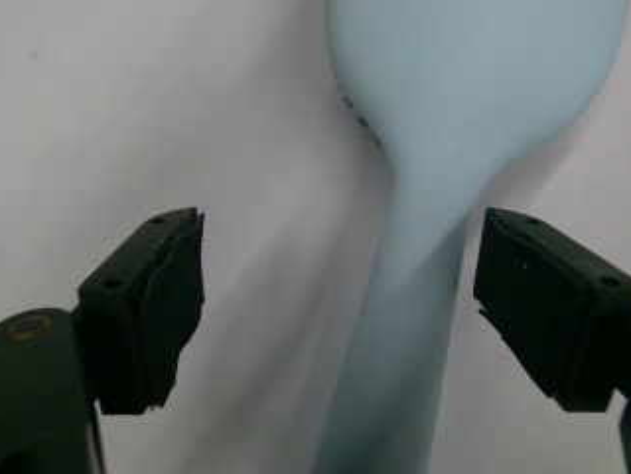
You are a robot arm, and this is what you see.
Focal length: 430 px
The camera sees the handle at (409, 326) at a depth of 0.102 metres.
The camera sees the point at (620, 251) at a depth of 0.135 metres.
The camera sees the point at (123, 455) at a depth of 0.128 metres.
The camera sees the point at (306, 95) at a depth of 0.134 metres.
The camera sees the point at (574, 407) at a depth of 0.074 metres.
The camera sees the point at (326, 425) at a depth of 0.098 metres.
